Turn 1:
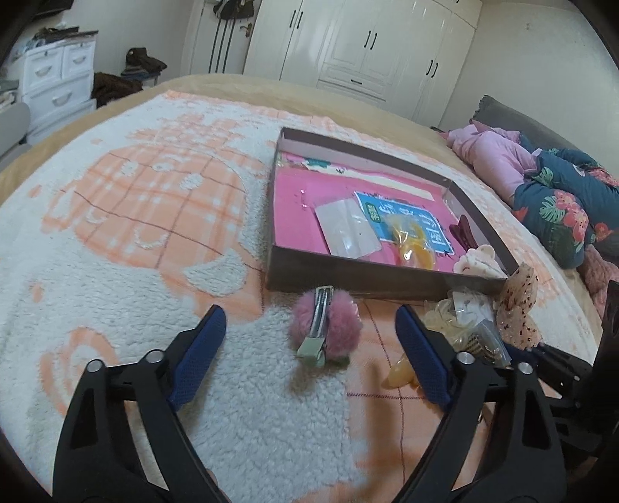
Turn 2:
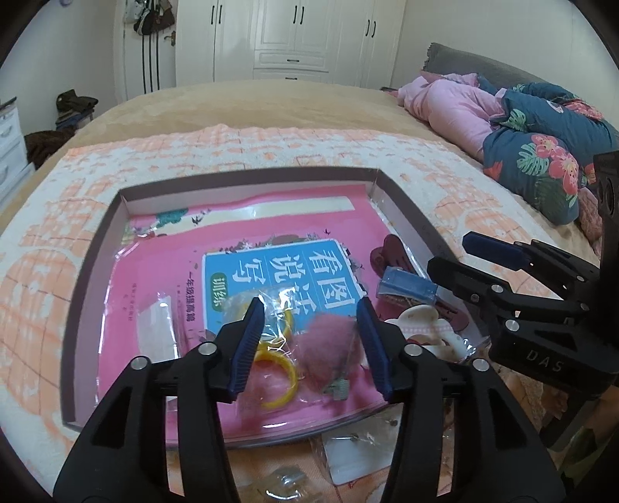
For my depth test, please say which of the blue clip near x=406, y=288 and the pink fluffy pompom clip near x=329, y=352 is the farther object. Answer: The blue clip.
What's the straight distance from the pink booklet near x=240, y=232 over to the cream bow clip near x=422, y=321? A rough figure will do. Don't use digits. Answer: Seventeen centimetres.
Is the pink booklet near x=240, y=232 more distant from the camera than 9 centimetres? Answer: Yes.
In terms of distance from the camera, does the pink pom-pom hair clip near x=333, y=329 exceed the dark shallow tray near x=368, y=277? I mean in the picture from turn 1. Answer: No.
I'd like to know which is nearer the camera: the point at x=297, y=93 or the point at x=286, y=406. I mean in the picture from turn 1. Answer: The point at x=286, y=406.
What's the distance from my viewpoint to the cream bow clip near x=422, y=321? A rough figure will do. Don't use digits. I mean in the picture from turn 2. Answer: Fourteen centimetres.
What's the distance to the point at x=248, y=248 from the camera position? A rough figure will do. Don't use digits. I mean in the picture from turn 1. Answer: Seventeen centimetres.
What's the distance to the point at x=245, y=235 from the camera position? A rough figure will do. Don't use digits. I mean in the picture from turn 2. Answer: Twenty-one centimetres.
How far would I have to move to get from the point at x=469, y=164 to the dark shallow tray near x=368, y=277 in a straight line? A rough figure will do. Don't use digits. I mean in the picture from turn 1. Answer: One hundred seven centimetres.
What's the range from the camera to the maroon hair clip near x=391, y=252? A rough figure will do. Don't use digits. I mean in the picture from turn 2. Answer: Nineteen centimetres.
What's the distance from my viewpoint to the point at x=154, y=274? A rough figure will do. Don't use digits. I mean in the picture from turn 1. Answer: Thirteen centimetres.
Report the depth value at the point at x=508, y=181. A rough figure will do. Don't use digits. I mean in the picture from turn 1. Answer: Sixty-one centimetres.
